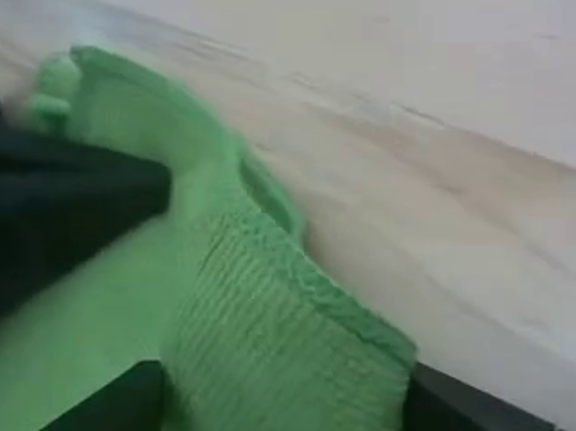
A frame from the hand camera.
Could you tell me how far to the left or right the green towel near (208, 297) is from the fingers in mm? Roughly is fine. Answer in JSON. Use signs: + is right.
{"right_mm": -13}
